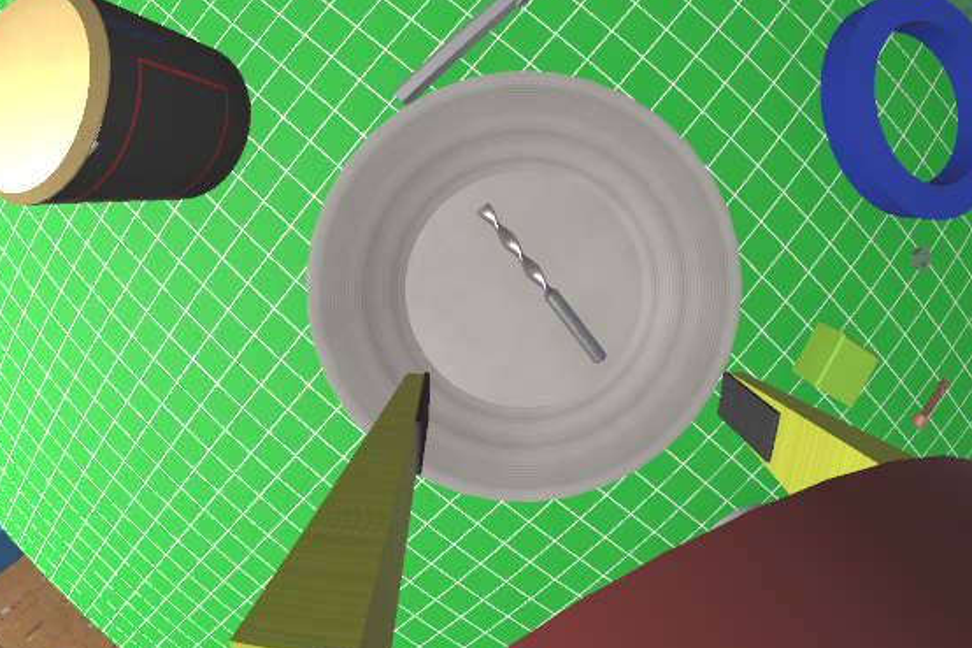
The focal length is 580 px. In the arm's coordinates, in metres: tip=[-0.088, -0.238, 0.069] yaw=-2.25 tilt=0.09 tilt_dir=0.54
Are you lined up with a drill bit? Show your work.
Drill bit: pixel (550, 294)
Where the gripper would land: (555, 316)
Gap right in the picture ≈ -0.003 m
Gap up in the picture ≈ 0.010 m
Picture right, in the arm's axes = (cos(yaw), sin(yaw)) = (cos(-2.25), sin(-2.25)) = (-0.628, -0.778)
Picture up, in the arm's axes = (-sin(yaw), cos(yaw)) = (0.778, -0.628)
Move = gap right × picture right + gap up × picture up = -0.003 × (-0.628, -0.778) + 0.010 × (0.778, -0.628) = (0.010, -0.004) m
Target = tip + move = (-0.088, -0.238) + (0.010, -0.004) = (-0.078, -0.242) m
Length of the move = √(0.010² + (-0.004)²) = 0.011 m
Lined up (within 0.02 m)? 0.011 < 0.02, so yes
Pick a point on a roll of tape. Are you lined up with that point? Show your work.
Roll of tape: pixel (860, 120)
Where the gripper would land: (555, 316)
Gap right in the picture ≈ 0.129 m
Gap up in the picture ≈ 0.089 m
Picture right, in the arm's axes = (cos(yaw), sin(yaw)) = (cos(-2.25), sin(-2.25)) = (-0.628, -0.778)
Picture up, in the arm's axes = (-sin(yaw), cos(yaw)) = (0.778, -0.628)
Move = gap right × picture right + gap up × picture up = 0.129 × (-0.628, -0.778) + 0.089 × (0.778, -0.628) = (-0.012, -0.156) m
Target = tip + move = (-0.088, -0.238) + (-0.012, -0.156) = (-0.100, -0.394) m
Length of the move = √((-0.012)² + (-0.156)²) = 0.156 m
Lined up (within 0.02 m)? 0.156 ≥ 0.02, so no
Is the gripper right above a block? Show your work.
Block: pixel (836, 364)
Where the gripper would land: (555, 316)
Gap right in the picture ≈ 0.124 m
Gap up in the picture ≈ -0.015 m
Picture right, in the arm's axes = (cos(yaw), sin(yaw)) = (cos(-2.25), sin(-2.25)) = (-0.628, -0.778)
Picture up, in the arm's axes = (-sin(yaw), cos(yaw)) = (0.778, -0.628)
Move = gap right × picture right + gap up × picture up = 0.124 × (-0.628, -0.778) + (-0.015) × (0.778, -0.628) = (-0.090, -0.087) m
Target = tip + move = (-0.088, -0.238) + (-0.090, -0.087) = (-0.178, -0.325) m
Length of the move = √((-0.090)² + (-0.087)²) = 0.125 m
Lined up (within 0.02 m)? 0.125 ≥ 0.02, so no
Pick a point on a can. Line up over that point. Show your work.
Can: pixel (99, 104)
Where the gripper would land: (555, 316)
Gap right in the picture ≈ -0.138 m
Gap up in the picture ≈ 0.075 m
Picture right, in the arm's axes = (cos(yaw), sin(yaw)) = (cos(-2.25), sin(-2.25)) = (-0.628, -0.778)
Picture up, in the arm's axes = (-sin(yaw), cos(yaw)) = (0.778, -0.628)
Move = gap right × picture right + gap up × picture up = -0.138 × (-0.628, -0.778) + 0.075 × (0.778, -0.628) = (0.145, 0.060) m
Target = tip + move = (-0.088, -0.238) + (0.145, 0.060) = (0.057, -0.178) m
Length of the move = √(0.145² + 0.060²) = 0.157 m
Lined up before moving (within 0.02 m)? 0.157 ≥ 0.02, so no
